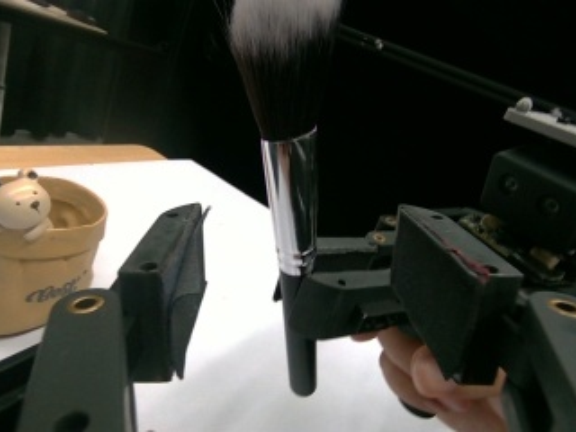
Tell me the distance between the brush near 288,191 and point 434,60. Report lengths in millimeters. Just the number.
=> 943
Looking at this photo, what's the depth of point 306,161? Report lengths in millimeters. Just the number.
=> 104
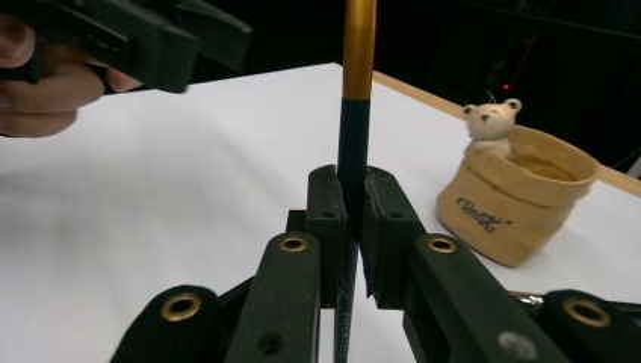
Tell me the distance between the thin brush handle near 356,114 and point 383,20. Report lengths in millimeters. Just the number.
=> 1525
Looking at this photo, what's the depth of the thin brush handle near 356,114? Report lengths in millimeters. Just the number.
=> 82
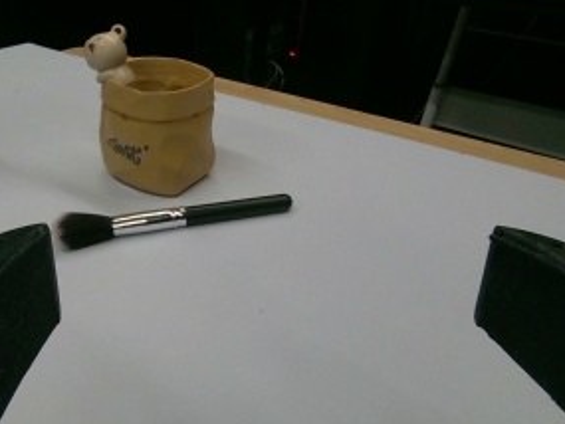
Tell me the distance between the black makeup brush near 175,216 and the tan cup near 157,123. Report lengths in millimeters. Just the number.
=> 60
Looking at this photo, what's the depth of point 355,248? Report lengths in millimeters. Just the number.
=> 273
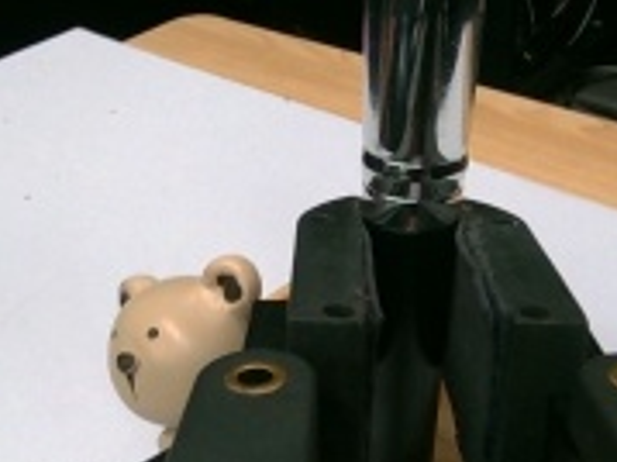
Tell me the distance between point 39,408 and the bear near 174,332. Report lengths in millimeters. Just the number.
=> 150
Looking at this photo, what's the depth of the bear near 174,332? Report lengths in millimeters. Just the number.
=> 116
